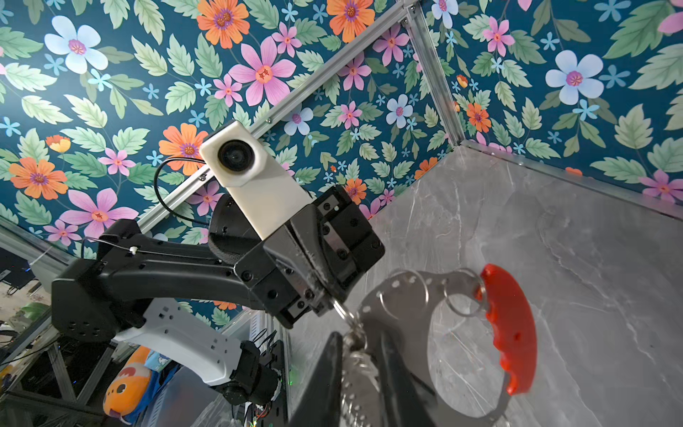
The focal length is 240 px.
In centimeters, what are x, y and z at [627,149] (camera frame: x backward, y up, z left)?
(-38.7, 8.7, -43.6)

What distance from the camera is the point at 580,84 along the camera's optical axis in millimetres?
390

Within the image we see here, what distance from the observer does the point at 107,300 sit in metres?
0.277

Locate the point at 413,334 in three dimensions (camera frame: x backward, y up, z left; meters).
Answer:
(-0.120, -0.060, -0.028)

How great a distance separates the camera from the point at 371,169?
2.512 ft

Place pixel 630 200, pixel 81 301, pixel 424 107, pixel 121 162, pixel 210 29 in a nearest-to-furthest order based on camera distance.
1. pixel 81 301
2. pixel 630 200
3. pixel 210 29
4. pixel 121 162
5. pixel 424 107

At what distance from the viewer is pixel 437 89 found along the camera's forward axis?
70.2cm

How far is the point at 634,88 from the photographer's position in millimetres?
334

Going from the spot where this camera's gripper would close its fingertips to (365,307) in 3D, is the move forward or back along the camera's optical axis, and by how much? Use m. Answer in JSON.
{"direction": "forward", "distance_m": 0.025}

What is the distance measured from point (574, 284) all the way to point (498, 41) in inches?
16.94

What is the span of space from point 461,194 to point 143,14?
30.43 inches

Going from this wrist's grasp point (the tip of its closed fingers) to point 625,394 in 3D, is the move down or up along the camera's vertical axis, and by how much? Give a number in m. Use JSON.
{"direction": "down", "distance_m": 0.153}

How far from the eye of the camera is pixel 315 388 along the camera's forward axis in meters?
0.067

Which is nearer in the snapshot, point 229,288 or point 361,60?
point 229,288

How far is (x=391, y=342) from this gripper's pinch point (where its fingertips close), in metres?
0.017

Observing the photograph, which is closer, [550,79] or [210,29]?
[550,79]

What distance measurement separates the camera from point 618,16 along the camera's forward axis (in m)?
0.304

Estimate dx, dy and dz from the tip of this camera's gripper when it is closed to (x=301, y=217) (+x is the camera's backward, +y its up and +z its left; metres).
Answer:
(-0.078, 0.043, 0.039)

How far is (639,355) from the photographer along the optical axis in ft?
0.938

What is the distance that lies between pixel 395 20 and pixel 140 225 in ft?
2.604

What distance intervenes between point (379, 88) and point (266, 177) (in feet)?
1.912

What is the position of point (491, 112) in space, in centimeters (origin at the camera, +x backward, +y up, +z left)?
(-60.3, 22.0, -33.4)

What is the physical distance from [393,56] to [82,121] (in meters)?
0.722

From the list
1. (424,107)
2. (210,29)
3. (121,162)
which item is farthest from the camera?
(424,107)

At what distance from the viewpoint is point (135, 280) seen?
0.271m

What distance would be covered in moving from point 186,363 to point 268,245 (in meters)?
0.372

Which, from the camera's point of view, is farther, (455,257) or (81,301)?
(455,257)
